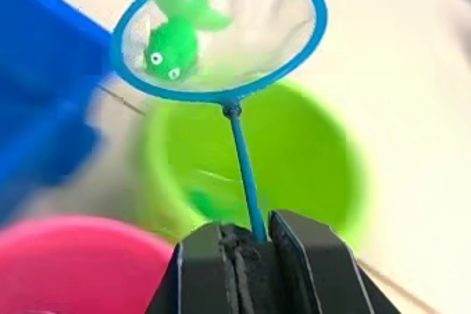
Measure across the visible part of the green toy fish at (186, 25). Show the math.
Real size: about 2.5 cm
Edge pixels: (160, 25), (227, 25)
Size in pixels = 227 - 160 = 67 px
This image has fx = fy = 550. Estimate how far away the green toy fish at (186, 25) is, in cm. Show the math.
Distance = focal length * real size / size in pixels = 550 * 2.5 / 67 = 20.5 cm
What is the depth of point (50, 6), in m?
0.280
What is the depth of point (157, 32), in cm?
19.7
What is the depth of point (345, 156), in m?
0.291
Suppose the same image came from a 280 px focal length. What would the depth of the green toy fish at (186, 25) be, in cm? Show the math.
Distance = focal length * real size / size in pixels = 280 * 2.5 / 67 = 10.4 cm
